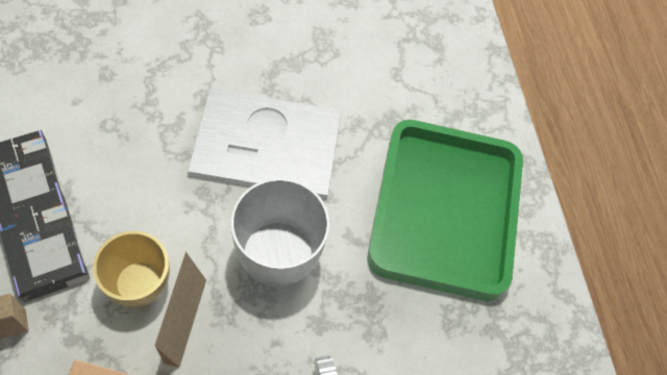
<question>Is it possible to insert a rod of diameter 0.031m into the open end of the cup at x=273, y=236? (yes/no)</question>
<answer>yes</answer>
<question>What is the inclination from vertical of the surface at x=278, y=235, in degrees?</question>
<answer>about 90 degrees</answer>
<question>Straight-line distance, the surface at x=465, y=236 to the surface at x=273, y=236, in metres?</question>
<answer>about 0.155m</answer>
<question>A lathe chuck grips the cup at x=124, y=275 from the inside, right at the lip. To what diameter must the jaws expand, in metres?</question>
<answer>about 0.047m</answer>
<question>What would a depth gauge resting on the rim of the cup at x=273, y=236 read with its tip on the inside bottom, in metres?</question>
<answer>about 0.062m</answer>
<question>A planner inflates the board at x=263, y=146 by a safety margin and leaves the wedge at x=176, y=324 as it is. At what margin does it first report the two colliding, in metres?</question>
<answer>about 0.084m</answer>
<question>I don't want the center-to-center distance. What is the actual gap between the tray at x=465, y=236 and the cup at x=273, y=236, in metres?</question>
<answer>about 0.039m</answer>
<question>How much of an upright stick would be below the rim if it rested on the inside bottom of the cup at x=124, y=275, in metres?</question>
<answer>about 0.038m</answer>
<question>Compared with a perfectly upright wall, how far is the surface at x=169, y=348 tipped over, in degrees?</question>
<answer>about 12 degrees</answer>
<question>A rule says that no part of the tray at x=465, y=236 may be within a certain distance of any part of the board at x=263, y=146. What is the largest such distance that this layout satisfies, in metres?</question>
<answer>about 0.041m</answer>
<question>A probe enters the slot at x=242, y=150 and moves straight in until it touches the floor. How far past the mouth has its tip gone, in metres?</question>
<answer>about 0.005m</answer>
